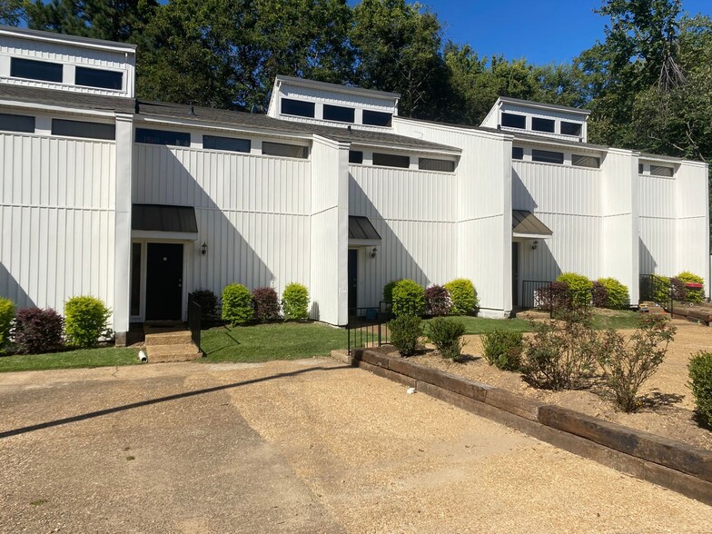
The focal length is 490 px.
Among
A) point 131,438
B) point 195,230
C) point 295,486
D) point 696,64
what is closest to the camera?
point 295,486

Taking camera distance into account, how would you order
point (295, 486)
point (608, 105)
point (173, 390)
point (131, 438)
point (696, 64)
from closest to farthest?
1. point (295, 486)
2. point (131, 438)
3. point (173, 390)
4. point (696, 64)
5. point (608, 105)

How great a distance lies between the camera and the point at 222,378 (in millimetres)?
8461

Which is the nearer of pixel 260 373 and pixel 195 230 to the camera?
pixel 260 373

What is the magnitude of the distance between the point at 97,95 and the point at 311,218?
29.4ft

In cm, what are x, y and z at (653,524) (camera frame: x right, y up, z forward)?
(205, -178, 335)

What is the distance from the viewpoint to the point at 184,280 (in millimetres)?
14117

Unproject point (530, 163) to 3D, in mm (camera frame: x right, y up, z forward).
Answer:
(6453, 3805, 17922)

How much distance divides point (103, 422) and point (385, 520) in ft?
13.4

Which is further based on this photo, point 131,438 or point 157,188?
point 157,188

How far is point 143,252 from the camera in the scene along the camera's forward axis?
13.8 metres

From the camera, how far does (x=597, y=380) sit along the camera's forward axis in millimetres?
6406

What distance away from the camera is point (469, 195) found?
54.9 ft

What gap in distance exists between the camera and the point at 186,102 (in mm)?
30547

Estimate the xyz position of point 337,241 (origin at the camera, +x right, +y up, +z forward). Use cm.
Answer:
(-51, 70, 1319)

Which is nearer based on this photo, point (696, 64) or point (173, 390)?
point (173, 390)

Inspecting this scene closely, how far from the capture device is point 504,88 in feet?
128

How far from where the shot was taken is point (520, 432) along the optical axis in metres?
5.35

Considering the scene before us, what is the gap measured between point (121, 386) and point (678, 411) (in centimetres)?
777

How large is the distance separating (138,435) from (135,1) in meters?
37.2

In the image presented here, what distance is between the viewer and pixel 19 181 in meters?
11.9

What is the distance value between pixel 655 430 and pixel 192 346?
929 cm

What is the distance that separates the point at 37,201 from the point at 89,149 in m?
1.80
